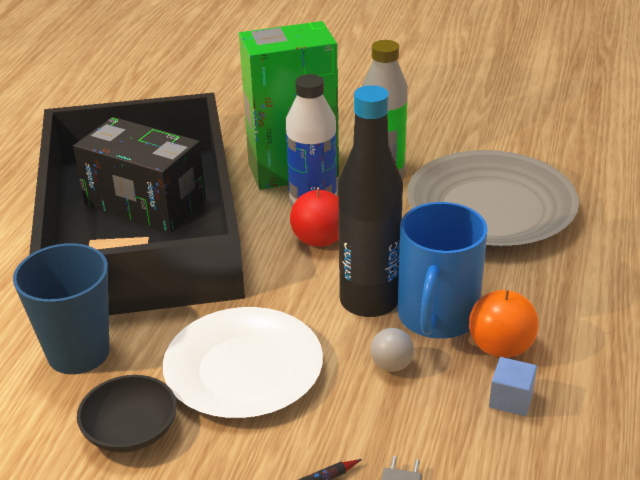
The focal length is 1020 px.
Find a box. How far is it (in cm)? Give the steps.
Position in the image: (141, 173)
Opposite edges: (75, 156), (204, 192)
Apparent size = sqrt((204 - 75)**2 + (192 - 156)**2) = 134 px
Actual size ~ 14.7 cm
Depth = focal length * actual size / apparent size = 1020 * 14.7 / 134 = 111.9 cm
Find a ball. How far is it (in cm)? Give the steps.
Position in the image: (392, 349)
Opposite edges: (370, 350), (413, 350)
Apparent size = 413 - 370 = 43 px
Actual size ~ 3.9 cm
Depth = focal length * actual size / apparent size = 1020 * 3.9 / 43 = 92.5 cm
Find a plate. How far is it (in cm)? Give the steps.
Position in the image: (242, 362)
Opposite edges: (163, 362), (321, 362)
Apparent size = 321 - 163 = 158 px
Actual size ~ 14.5 cm
Depth = focal length * actual size / apparent size = 1020 * 14.5 / 158 = 93.6 cm
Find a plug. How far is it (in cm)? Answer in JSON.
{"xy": [401, 474], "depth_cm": 81.7}
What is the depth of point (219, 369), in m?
0.938
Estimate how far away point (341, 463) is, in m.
0.837
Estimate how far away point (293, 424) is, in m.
0.887
